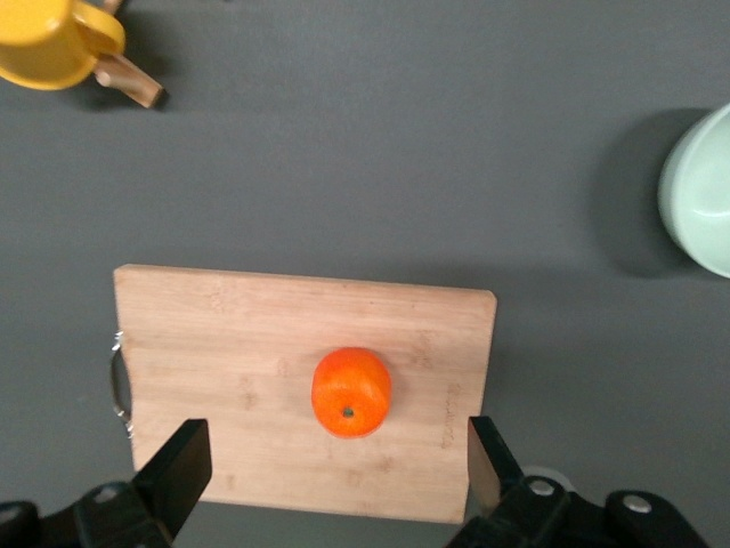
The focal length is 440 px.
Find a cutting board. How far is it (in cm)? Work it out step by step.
Pixel: (224, 348)
Edges: (130, 380), (480, 407)
Apparent size = sqrt((480 - 130)^2 + (407 - 380)^2) = 351 px
Real size: about 32.7 cm
Depth = focal length * real size / apparent size = 440 * 32.7 / 351 = 41.0 cm
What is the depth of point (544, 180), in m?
0.355
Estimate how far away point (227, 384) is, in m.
0.410
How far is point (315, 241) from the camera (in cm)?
37.9
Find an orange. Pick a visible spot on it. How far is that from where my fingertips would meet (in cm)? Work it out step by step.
Where the fingertips would meet: pixel (340, 446), depth: about 16.4 cm
Orange: pixel (350, 383), depth: about 34.4 cm
Ahead = object depth - fingertip depth = 34.4 - 16.4 = 18.0 cm
Right of the fingertips: about -0.3 cm
Down from the fingertips: about 1.9 cm
Straight-line distance = sqrt(ahead^2 + right^2 + down^2) = sqrt(18.0^2 + (-0.3)^2 + 1.9^2) = 18.1 cm
